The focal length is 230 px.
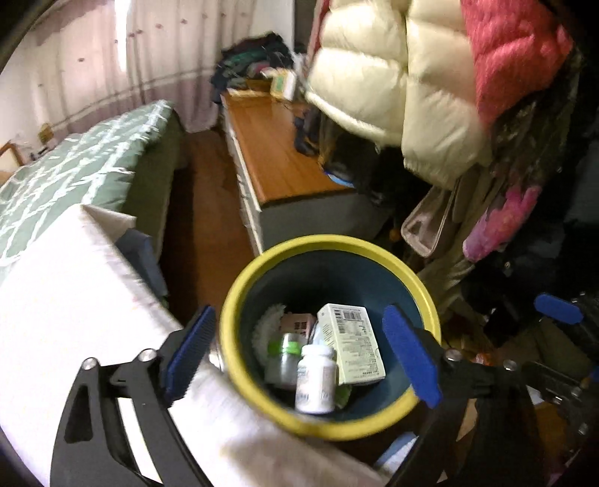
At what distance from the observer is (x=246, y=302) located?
25.1cm

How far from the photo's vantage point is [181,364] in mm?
70

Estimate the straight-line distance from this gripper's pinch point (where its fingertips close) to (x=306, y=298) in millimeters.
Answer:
229

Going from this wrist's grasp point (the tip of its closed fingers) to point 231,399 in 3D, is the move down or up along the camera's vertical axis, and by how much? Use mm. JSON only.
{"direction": "down", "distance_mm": 76}

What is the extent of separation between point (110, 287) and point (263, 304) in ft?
0.63

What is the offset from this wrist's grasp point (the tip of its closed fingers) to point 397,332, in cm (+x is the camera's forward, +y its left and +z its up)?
(-3.5, -4.7, -0.5)

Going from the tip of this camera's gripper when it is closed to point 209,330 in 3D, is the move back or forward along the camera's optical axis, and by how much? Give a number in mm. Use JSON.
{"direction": "back", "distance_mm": 30}

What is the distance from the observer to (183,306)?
1.01m

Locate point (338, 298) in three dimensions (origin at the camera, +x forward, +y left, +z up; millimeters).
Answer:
(364, -67, -84)

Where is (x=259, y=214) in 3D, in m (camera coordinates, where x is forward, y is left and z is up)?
(0.568, 0.094, 0.080)

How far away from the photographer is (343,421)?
0.17m

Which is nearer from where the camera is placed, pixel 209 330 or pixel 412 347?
pixel 412 347

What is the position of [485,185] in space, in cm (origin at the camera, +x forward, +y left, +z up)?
(27.7, -31.3, 10.3)

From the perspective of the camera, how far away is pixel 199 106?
2.15 metres

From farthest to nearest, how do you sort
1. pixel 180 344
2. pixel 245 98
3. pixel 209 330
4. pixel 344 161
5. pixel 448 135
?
pixel 245 98
pixel 344 161
pixel 448 135
pixel 209 330
pixel 180 344

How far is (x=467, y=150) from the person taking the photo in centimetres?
21.4

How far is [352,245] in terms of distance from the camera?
0.30 metres

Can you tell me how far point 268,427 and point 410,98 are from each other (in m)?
0.36

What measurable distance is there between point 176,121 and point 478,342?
2337 mm

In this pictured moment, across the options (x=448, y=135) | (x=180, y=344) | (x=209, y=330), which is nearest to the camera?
(x=180, y=344)

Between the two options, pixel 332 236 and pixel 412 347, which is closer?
pixel 412 347

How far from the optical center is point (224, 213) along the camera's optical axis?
4.780ft

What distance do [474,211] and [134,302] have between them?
496 mm

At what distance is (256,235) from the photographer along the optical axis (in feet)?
2.38

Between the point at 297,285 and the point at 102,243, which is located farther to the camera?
the point at 297,285

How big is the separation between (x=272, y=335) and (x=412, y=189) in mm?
360

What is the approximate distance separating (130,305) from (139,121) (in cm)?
155.2
